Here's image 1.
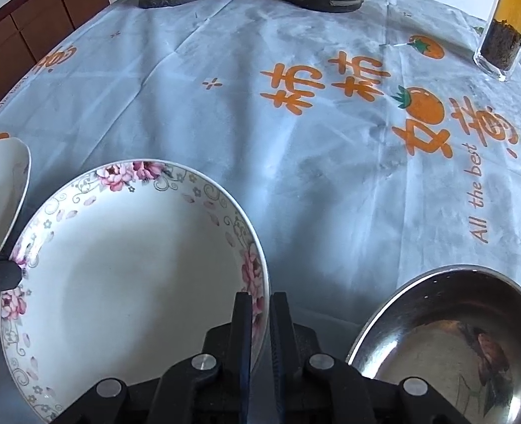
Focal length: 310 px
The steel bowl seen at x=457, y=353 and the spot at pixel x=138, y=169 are 22.3 centimeters apart.
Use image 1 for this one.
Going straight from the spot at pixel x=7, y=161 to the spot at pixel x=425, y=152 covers 40.5 centimeters.
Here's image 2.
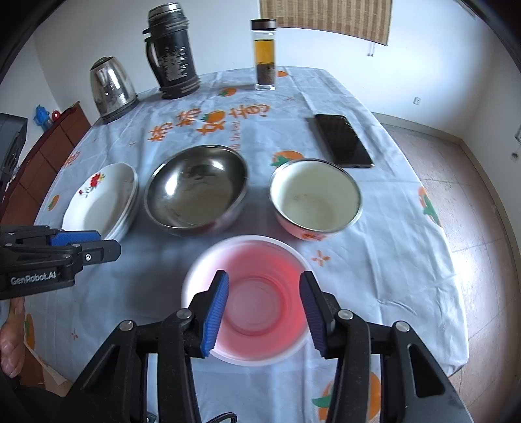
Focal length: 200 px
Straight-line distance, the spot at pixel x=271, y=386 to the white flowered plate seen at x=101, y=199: 38.5 centimeters.
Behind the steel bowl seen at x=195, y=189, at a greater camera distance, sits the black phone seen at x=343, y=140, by 7.5 centimeters.
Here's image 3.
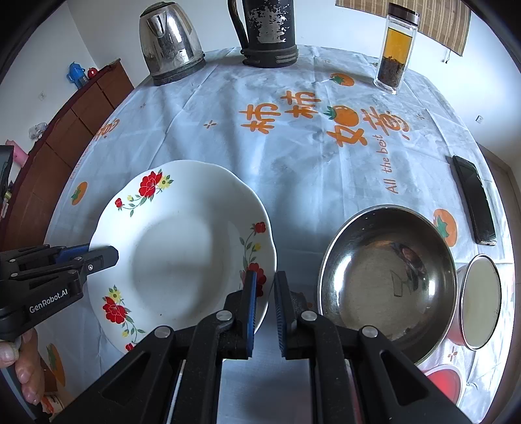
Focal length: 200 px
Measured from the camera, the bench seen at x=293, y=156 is 23.8 centimeters away.
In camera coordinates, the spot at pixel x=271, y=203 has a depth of 21.4 centimeters.
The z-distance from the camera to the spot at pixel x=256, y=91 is 30.9 centimeters.
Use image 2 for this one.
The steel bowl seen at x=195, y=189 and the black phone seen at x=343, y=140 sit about 27.7 centimeters from each other.
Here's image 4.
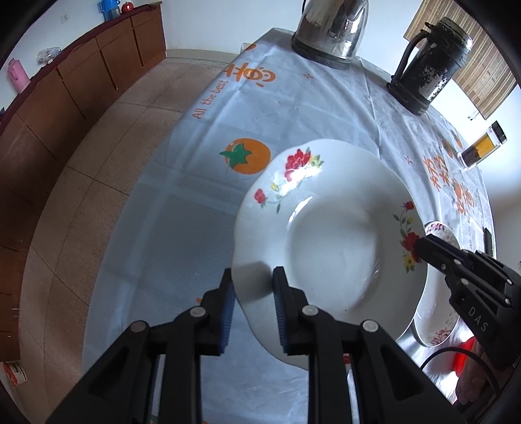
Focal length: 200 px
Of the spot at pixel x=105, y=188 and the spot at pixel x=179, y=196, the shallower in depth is the spot at pixel x=179, y=196.
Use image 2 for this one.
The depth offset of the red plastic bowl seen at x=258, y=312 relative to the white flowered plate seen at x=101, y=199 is -7.3 centimeters.
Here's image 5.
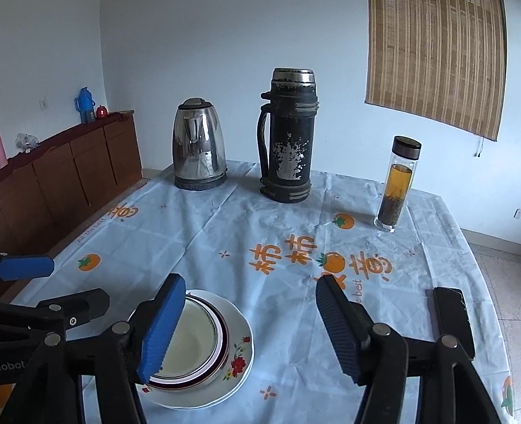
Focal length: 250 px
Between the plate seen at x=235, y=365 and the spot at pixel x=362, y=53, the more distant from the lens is the spot at pixel x=362, y=53.
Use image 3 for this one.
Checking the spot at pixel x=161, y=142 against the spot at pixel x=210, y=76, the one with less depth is the spot at pixel x=161, y=142.
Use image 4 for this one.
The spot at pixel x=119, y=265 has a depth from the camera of 17.0 centimeters.
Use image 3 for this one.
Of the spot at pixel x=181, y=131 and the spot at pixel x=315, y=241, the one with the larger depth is the spot at pixel x=181, y=131.
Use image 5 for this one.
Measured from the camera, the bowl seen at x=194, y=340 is 24.4 centimeters away.
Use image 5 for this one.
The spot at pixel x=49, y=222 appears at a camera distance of 152.0 centimeters.
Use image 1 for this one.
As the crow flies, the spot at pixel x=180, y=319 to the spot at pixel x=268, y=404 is 7.1 centimeters.
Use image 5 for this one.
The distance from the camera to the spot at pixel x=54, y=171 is 150.1 centimeters.
